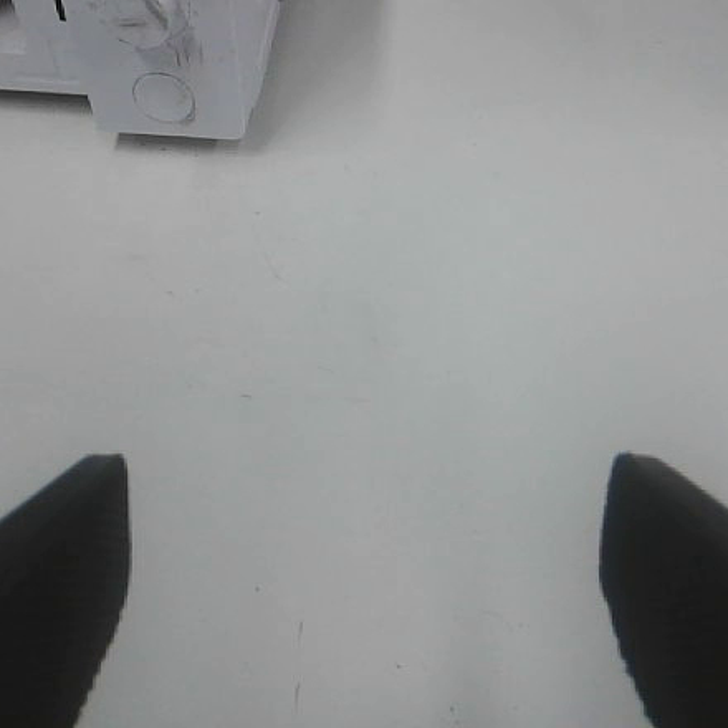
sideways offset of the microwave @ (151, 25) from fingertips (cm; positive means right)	-11
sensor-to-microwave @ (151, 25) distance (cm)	44
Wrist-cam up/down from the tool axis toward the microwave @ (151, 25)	up
